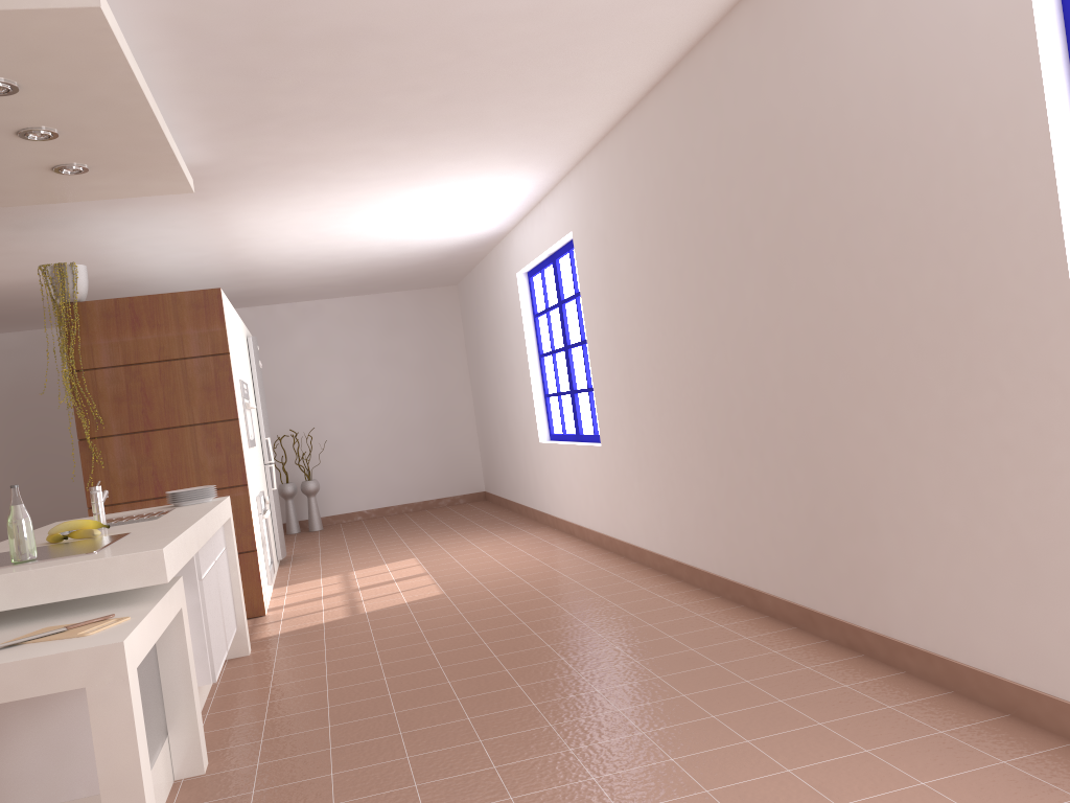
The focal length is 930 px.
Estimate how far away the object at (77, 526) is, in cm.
337.0
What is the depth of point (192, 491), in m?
4.52
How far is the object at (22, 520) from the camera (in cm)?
277.9
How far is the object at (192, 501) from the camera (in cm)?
453.1
